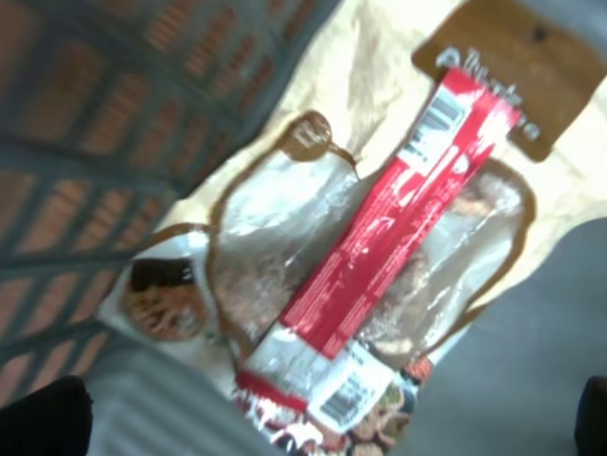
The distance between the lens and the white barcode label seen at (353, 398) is 20 centimeters.
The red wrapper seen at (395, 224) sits 18 centimeters from the camera.
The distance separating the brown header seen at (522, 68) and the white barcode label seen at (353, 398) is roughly 16 centimeters.
